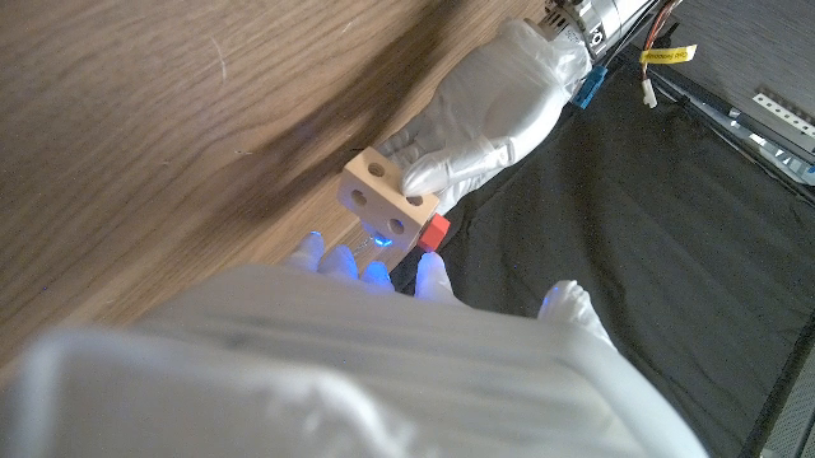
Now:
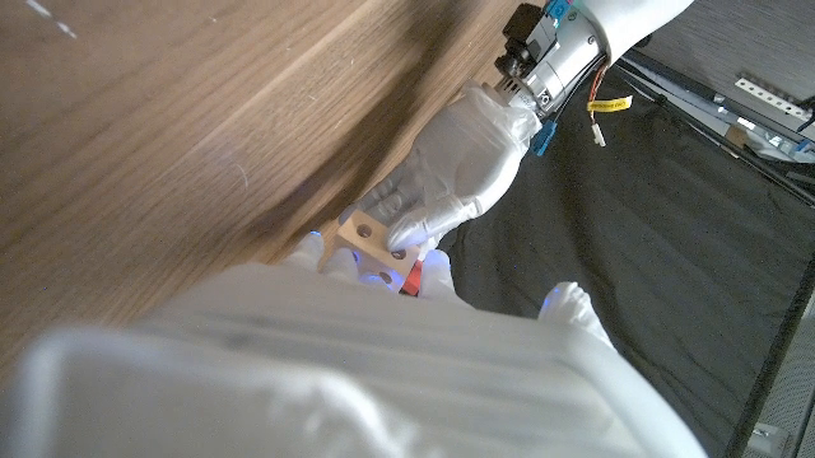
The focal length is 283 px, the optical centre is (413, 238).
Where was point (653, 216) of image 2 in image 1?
[668, 220]
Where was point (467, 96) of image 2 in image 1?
[504, 32]
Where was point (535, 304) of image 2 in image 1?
[538, 304]
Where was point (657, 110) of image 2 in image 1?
[679, 110]
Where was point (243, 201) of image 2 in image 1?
[225, 122]
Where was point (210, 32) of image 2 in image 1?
out of view
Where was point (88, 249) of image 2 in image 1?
out of view
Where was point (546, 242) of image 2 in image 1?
[556, 239]
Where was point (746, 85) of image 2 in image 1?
[764, 101]
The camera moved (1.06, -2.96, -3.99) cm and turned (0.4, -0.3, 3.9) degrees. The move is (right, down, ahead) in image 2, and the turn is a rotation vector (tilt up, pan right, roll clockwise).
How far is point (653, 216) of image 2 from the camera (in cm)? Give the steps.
Match in image 1: (668, 220)
Lens distortion: small
With the camera's turn undone = (668, 220) rotated by (-0.4, 0.3, -3.9) degrees = (669, 204)
Shift in x = 669 - 653 = 16 px
Pixels from centre = 669 - 413 = 256 px
Depth = (focal length * move right - pixels from centre * move ahead) / shift = (283 * 1.06 - 256 * (-3.99)) / 16 = (299.98 - (-1021.44)) / 16 = 1321.42 / 16 = 82.6 cm
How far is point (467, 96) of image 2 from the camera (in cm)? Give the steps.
Match in image 1: (504, 32)
Lens distortion: small, but non-square pixels can throw off triangulation
Depth: about 27.0 cm
